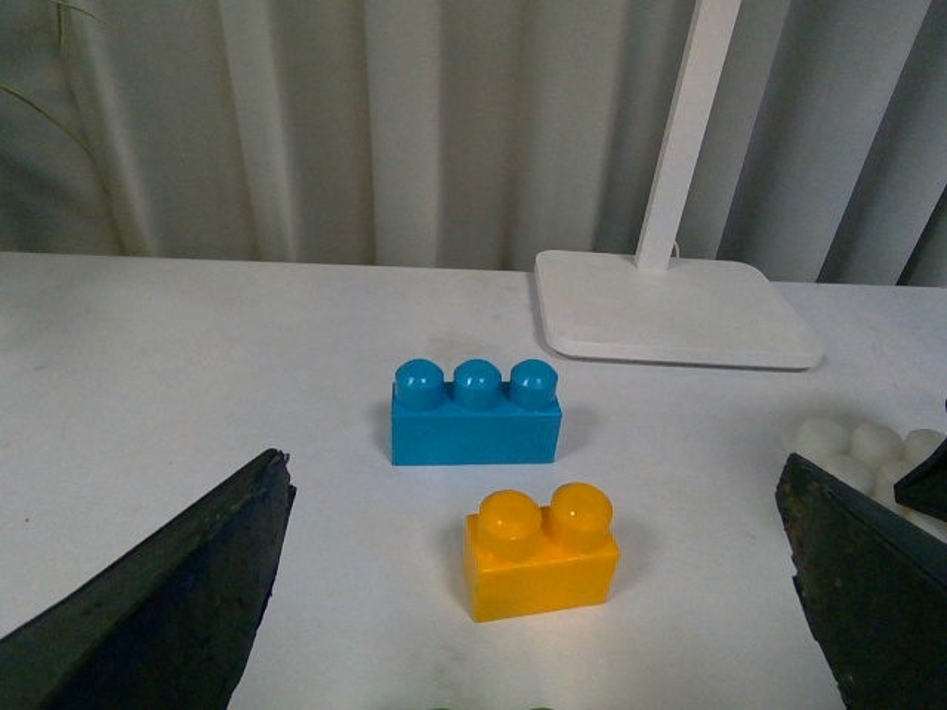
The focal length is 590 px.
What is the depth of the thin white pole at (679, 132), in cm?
48.1
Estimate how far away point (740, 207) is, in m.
0.642
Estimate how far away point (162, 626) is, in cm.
6.6
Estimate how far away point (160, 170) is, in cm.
58.2
